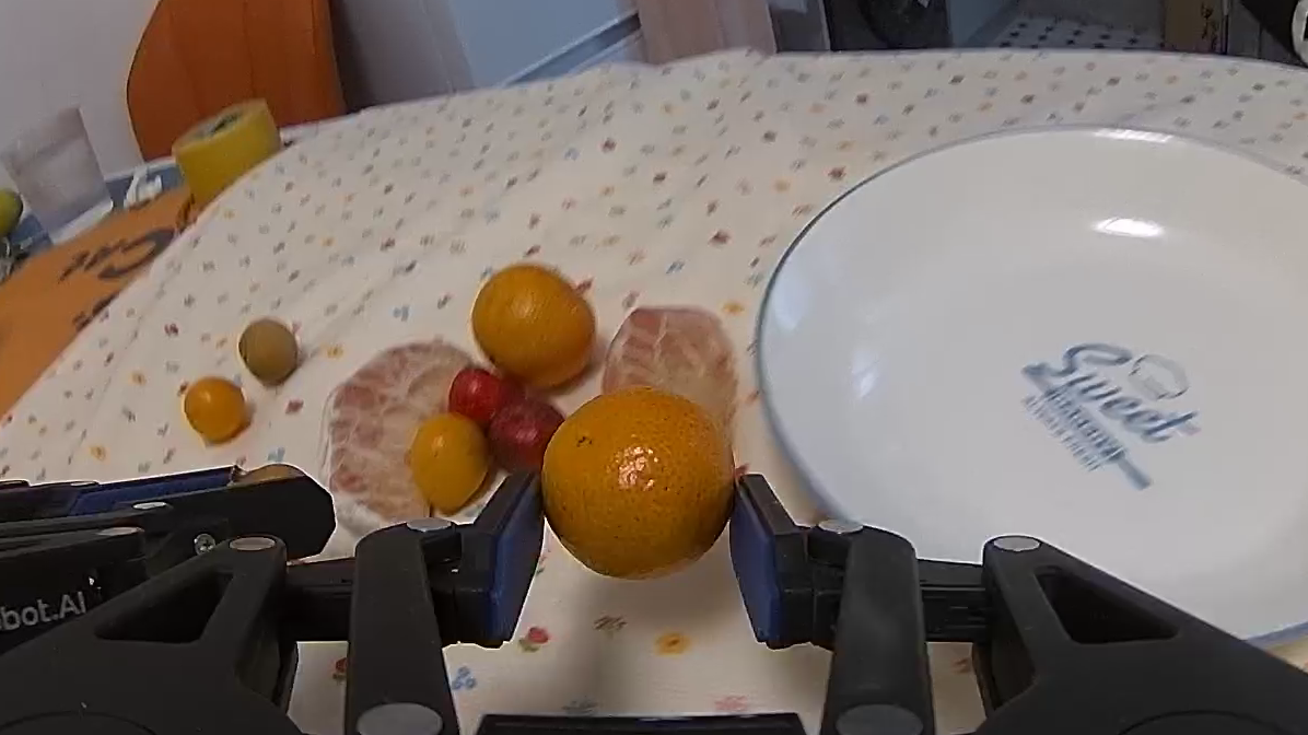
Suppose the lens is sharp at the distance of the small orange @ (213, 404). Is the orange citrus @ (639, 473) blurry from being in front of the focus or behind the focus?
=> In front of the focus
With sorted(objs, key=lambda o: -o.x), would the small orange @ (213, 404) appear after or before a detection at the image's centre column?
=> After
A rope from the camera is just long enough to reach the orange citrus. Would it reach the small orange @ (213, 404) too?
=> No
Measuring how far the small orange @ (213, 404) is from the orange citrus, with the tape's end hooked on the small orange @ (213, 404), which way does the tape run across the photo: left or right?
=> Right
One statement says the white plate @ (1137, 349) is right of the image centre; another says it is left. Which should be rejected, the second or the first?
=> The second
